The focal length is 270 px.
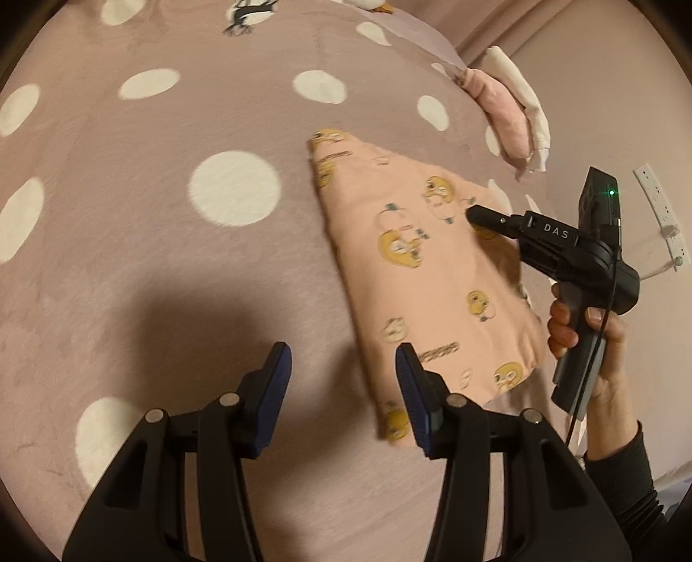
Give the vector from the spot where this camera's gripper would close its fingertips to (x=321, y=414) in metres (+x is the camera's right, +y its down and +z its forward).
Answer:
(-0.013, 0.037, 0.004)

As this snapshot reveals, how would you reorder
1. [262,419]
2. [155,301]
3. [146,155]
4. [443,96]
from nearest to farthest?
[262,419] → [155,301] → [146,155] → [443,96]

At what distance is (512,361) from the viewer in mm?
182

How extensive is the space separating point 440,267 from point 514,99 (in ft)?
1.647

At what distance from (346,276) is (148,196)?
0.475 feet

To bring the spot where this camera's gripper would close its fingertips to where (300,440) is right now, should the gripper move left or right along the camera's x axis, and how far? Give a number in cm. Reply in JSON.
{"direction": "left", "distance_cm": 2.4}

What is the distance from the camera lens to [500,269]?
0.728ft

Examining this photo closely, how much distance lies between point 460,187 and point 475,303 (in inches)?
4.86

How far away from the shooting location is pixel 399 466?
14.0 centimetres

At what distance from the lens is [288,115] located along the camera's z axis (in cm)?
22.0

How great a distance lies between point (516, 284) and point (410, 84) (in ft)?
1.118

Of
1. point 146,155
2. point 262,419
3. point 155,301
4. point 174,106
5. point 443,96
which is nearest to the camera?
point 262,419

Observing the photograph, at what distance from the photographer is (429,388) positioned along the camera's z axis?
84mm

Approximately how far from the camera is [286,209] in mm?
176

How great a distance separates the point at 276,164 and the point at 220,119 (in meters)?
0.076

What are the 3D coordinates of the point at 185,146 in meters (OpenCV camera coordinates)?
(-0.123, -0.105, 0.157)

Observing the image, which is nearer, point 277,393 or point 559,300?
point 277,393

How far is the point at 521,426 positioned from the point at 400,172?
20.4 cm

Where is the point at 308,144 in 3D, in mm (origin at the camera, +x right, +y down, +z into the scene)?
(-34, -126, 214)

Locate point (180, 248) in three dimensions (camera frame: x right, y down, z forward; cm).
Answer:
(-9.6, -2.0, 13.1)

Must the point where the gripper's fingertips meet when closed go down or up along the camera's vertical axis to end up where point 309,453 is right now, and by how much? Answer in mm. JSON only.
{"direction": "down", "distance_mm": 57}

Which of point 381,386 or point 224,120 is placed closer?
point 381,386

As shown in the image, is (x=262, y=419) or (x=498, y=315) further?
(x=498, y=315)

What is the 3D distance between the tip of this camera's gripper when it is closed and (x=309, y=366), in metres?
0.026

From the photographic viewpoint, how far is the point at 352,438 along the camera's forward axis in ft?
0.445

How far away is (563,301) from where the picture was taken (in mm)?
176

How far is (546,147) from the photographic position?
15.42 inches
